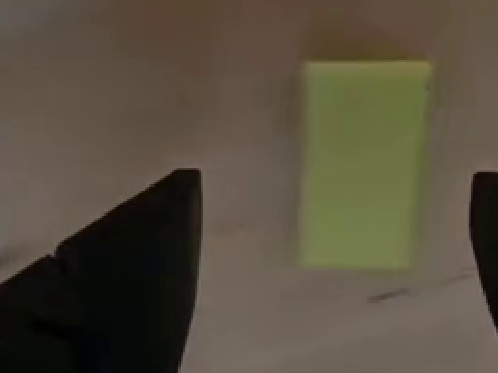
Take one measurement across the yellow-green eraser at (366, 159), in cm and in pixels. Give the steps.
Physical span ≈ 2.2 cm
Edges: (302, 157), (424, 162)
Span in the image = √((424 - 302)² + (162 - 157)²) = 122 px
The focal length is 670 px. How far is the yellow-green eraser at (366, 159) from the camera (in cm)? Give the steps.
Depth = focal length · physical span / span in the image = 670 · 2.2 / 122 = 12.1 cm
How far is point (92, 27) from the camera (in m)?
0.116
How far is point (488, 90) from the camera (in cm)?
12.3
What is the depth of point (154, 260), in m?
0.080
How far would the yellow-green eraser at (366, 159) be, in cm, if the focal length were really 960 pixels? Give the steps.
Depth = focal length · physical span / span in the image = 960 · 2.2 / 122 = 17.3 cm
